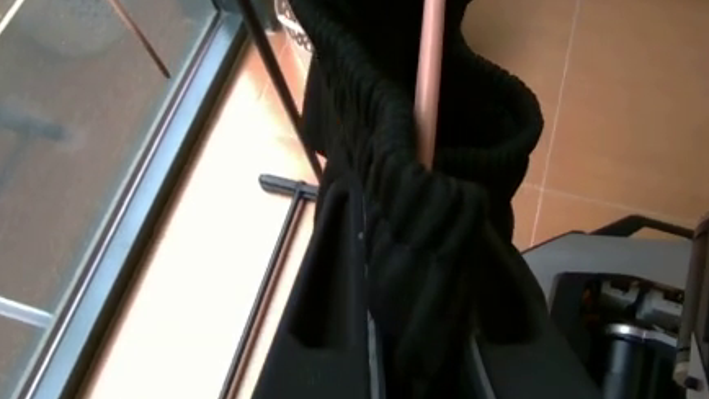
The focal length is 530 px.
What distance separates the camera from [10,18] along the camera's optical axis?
39.86 inches

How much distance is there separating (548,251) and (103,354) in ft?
3.543

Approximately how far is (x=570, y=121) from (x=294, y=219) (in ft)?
2.588

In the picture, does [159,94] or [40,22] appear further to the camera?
[159,94]

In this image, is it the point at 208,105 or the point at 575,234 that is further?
the point at 208,105

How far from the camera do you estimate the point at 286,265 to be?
134.3 centimetres

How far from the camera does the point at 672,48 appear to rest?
1.491 metres

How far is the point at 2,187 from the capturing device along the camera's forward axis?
3.561 ft

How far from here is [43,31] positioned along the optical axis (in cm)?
109.9

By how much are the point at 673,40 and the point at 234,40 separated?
1.287 metres

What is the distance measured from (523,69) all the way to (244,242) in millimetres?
925

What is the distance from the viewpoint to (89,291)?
134.1 centimetres

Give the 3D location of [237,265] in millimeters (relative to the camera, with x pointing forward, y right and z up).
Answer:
(1366, -298, -169)

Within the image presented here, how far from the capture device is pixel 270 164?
148.5cm

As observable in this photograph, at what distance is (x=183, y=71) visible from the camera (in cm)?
160.1

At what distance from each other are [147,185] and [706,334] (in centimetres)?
134.1

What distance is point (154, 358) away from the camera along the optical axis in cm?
129.5

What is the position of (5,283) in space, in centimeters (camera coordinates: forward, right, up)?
(114.2, -74.9, -18.1)

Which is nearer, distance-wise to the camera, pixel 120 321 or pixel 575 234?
pixel 575 234

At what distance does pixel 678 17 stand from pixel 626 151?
1.591 ft

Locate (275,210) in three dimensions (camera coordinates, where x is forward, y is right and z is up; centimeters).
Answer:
(141.8, -20.9, -2.8)
